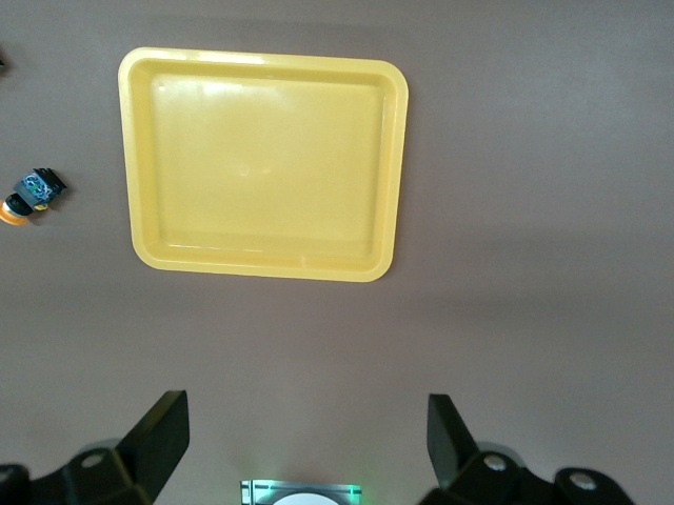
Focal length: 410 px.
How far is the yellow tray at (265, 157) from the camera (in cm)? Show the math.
Actual span ≈ 32.9 cm
Opposite edges: (126, 156), (399, 172)
Apparent span = sqrt((399 - 126)^2 + (172 - 156)^2) = 273 px
Distance from the camera = focal length * actual span / apparent span = 410 * 32.9 / 273 = 49.4 cm
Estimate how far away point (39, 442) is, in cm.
64.7
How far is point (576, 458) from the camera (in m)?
0.627
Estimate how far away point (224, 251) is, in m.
0.545
